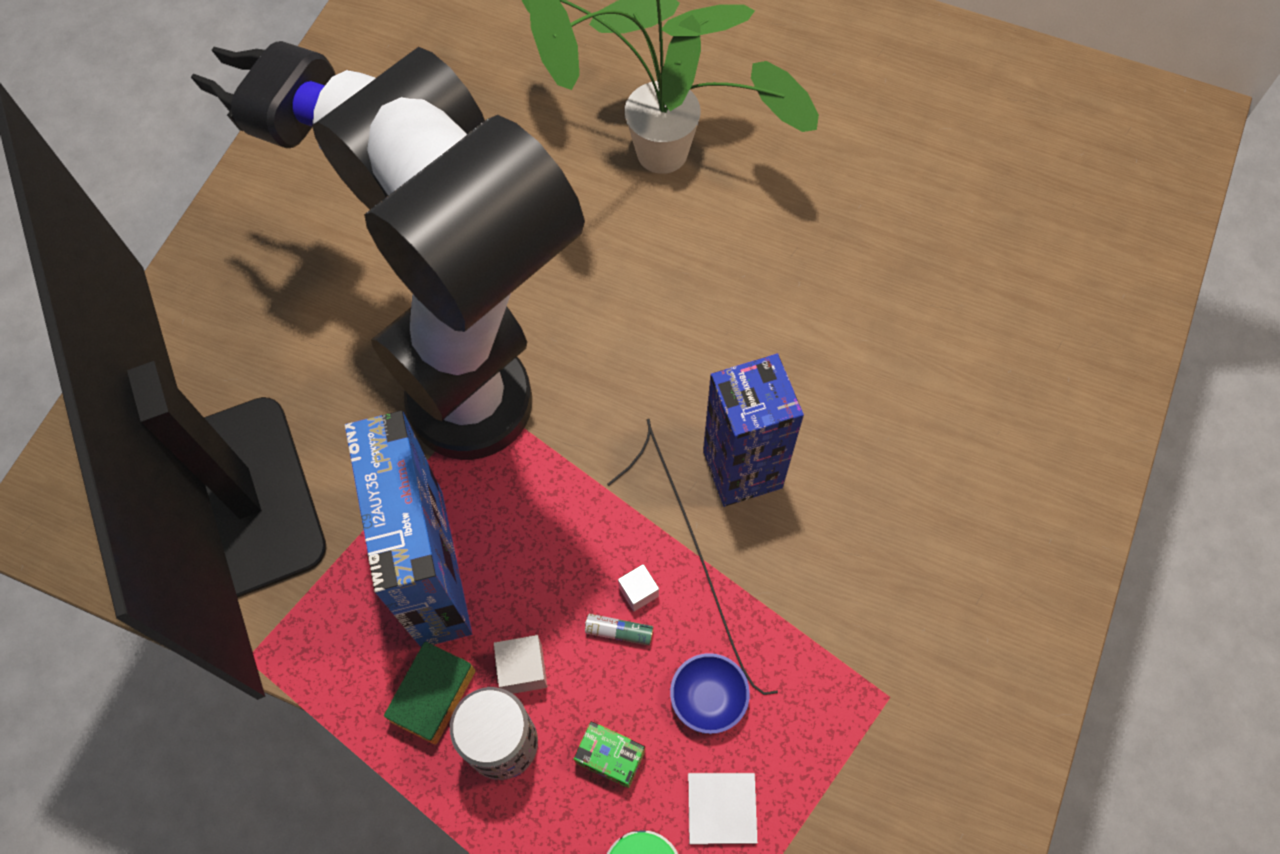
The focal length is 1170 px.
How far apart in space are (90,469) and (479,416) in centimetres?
48.8

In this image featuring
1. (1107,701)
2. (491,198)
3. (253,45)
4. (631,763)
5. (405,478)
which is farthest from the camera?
(253,45)

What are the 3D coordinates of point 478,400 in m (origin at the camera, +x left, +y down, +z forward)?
(0.174, -0.029, 1.259)

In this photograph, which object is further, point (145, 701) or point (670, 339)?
point (145, 701)

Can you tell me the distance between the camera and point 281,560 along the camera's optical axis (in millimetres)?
1268

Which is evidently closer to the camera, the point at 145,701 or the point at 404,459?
the point at 404,459

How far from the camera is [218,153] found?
2491 millimetres

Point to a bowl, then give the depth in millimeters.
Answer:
(709,693), 1211 millimeters

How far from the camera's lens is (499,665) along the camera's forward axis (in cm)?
118.4

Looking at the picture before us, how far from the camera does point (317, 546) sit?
127.4cm

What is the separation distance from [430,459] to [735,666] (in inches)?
16.31

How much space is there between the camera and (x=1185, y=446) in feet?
7.212

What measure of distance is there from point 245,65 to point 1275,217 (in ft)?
6.880

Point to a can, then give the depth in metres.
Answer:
[494,733], 1.094 metres

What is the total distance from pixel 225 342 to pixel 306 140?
29.8 centimetres

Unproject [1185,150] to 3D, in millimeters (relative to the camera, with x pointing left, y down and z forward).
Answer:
(-690, -350, 1477)

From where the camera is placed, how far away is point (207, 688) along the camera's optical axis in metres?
2.041

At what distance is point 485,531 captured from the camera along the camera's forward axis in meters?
1.288

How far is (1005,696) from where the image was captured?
3.972ft
